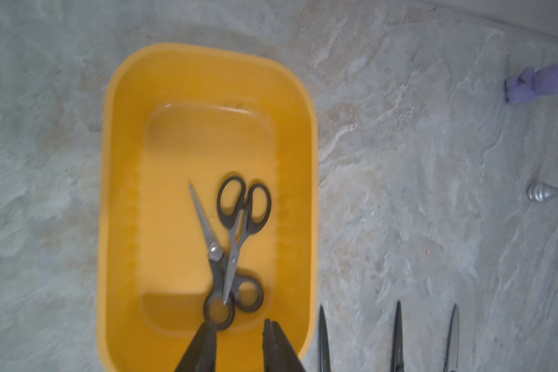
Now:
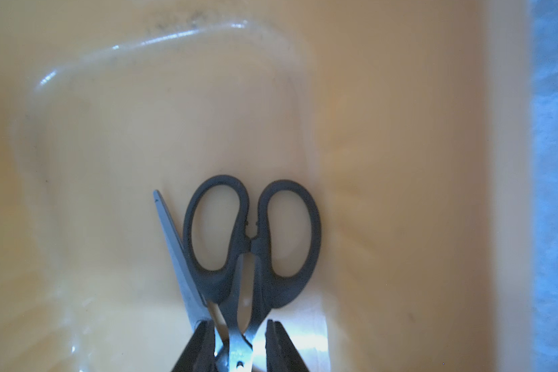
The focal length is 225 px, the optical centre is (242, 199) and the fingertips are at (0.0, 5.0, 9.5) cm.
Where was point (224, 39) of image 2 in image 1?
[247, 115]
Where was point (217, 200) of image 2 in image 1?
[233, 185]
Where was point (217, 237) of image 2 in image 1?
[231, 201]
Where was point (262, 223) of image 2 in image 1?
[249, 198]
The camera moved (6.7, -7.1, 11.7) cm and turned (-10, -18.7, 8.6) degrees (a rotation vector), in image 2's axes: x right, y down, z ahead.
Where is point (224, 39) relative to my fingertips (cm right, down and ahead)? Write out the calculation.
In image 1: (247, 115)
Lens distortion: small
Without the rotation = (247, 115) rotated by (10, 18.7, -8.6) degrees = (309, 54)
Disparity in x = 309 − 224 = 85 px
Pixels from centre = 309 − 242 = 67 px
Depth = (focal length × move right − pixels from centre × move ahead) / disparity = (225 × 6.7 − 67 × 11.7) / 85 = (1507.5 − 783.9) / 85 = 723.6 / 85 = 8.5 cm
Right of the camera ≈ -0.7 cm
Down from the camera ≈ -5.7 cm
Offset = (right, down, depth) − fingertips = (-0.7, -5.7, 8.5) − (0.0, 5.0, 9.5) = (-0.7, -10.7, -1.0) cm
Between the fingers? no
